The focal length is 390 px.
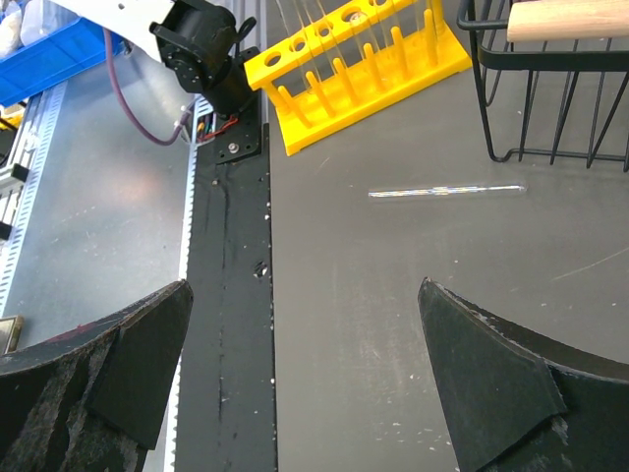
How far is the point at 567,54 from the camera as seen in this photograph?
224 millimetres

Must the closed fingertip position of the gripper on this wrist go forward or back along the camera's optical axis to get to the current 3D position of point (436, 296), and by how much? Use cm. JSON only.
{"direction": "back", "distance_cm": 1.8}

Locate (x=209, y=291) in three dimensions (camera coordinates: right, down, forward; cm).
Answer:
(-12.2, 6.1, 45.0)

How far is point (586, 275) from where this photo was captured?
310mm

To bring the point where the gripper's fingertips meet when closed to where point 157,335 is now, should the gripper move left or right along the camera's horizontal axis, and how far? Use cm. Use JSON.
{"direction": "left", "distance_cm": 4.4}

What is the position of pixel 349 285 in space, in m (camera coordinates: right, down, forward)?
(0.035, 0.047, 0.389)

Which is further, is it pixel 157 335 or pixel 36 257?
pixel 36 257

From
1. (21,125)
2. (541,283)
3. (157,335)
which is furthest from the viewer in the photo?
(21,125)

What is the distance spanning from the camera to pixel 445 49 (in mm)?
428

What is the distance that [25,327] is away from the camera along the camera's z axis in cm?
55.4

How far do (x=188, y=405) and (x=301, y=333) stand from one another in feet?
0.478

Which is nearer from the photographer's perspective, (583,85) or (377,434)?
(377,434)

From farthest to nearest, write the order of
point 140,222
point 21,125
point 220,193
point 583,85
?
1. point 21,125
2. point 140,222
3. point 220,193
4. point 583,85

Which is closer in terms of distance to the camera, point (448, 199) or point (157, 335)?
point (157, 335)

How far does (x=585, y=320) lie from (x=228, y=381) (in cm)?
32.9

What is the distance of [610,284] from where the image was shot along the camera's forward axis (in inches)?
11.85

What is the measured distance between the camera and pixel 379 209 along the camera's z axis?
40.7cm

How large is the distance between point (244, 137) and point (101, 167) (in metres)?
0.283

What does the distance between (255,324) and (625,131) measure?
39.3cm

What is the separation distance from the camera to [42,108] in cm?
79.5

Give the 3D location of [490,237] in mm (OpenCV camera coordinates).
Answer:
(162, -2, 351)

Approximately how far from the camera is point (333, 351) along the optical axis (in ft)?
1.215

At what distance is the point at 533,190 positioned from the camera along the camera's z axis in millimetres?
351

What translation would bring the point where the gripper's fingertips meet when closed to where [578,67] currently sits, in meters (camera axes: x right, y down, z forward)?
(0.160, -0.122, 0.077)

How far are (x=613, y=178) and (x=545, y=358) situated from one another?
337mm

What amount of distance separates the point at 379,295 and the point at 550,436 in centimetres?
30.5

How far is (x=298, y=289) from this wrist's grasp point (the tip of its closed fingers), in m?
0.263
